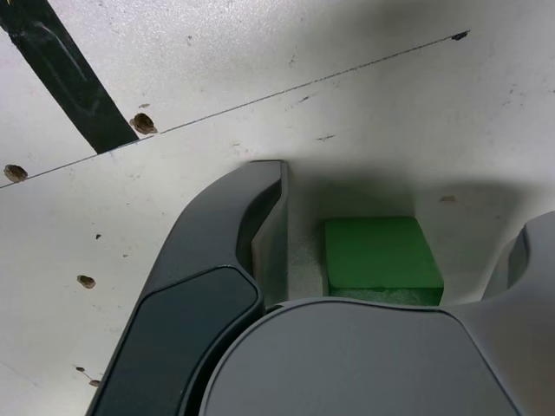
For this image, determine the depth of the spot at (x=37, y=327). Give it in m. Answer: 0.197 metres
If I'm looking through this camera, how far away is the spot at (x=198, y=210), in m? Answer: 0.095 metres
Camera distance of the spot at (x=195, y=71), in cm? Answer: 10.8 centimetres
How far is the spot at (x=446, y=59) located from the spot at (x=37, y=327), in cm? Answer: 24.3 centimetres
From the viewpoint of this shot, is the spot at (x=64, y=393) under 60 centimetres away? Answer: yes
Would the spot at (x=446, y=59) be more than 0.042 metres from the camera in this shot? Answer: yes
